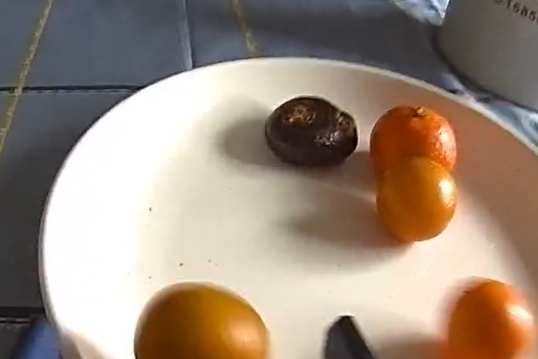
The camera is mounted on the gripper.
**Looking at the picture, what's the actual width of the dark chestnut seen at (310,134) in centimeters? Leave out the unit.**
4.6

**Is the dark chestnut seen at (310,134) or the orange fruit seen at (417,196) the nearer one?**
orange fruit

